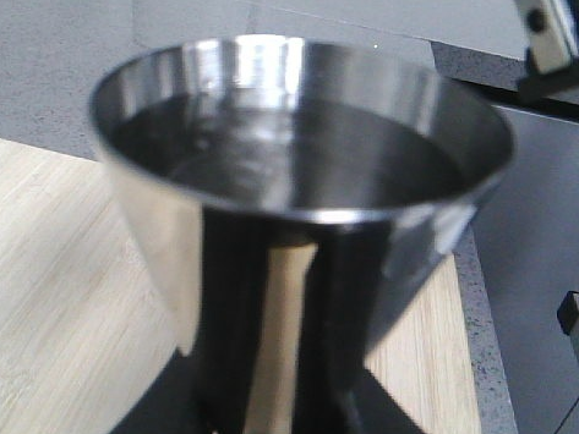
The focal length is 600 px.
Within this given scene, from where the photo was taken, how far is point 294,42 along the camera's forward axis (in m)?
0.109

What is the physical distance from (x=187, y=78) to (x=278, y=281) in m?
0.036

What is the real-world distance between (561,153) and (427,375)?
0.640 metres

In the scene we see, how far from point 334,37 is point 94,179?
442mm

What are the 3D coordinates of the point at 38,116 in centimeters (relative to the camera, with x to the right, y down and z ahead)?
(-16.9, -6.8, 40.0)

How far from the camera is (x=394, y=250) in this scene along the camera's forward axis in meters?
0.064

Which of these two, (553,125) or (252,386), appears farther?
(553,125)

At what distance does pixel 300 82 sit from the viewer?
0.098m

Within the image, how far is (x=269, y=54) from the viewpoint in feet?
0.297

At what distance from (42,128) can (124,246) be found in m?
0.158

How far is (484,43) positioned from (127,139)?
2.574 ft

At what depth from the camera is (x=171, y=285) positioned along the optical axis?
0.071 metres

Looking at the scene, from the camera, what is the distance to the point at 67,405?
20.5cm

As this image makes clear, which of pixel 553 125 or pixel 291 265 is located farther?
pixel 553 125

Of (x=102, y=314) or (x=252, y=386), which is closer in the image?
(x=252, y=386)

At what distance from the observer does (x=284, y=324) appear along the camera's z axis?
0.067 m

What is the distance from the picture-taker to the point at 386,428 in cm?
7.7

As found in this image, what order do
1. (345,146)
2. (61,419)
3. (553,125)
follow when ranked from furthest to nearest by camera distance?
(553,125), (61,419), (345,146)

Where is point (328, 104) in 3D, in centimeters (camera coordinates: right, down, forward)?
(0.7, -2.0, 10.5)

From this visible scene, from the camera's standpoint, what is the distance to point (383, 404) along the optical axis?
8.2 centimetres

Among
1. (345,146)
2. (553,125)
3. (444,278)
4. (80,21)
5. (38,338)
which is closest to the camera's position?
(345,146)

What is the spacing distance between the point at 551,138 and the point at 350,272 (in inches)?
32.35

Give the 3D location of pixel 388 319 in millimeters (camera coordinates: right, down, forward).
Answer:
(13, 13, 78)
